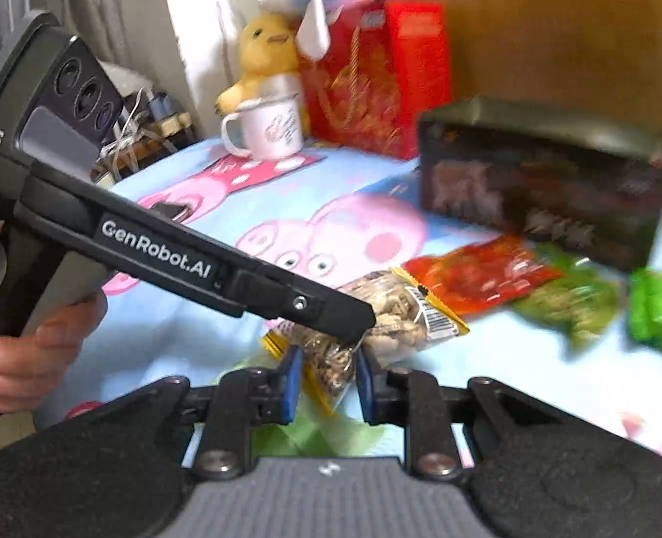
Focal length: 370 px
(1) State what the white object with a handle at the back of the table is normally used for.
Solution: It is a mug, normally used for drinking.
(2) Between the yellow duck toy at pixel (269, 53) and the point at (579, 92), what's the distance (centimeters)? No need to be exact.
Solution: Approx. 45 centimeters.
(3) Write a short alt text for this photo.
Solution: Gripper jaws hold a small snack packet above a table with a cartoon pig cloth, with a mug and boxes behind.
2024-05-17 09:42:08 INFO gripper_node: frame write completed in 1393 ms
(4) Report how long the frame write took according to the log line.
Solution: The frame write took 1393 ms.
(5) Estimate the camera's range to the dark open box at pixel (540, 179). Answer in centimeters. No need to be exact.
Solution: Approx. 23 centimeters.
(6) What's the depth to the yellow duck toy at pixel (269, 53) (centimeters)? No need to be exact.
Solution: Approx. 51 centimeters.
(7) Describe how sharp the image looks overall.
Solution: The image is somewhat soft and grainy, with the background looking blurrier than the gripper in front.
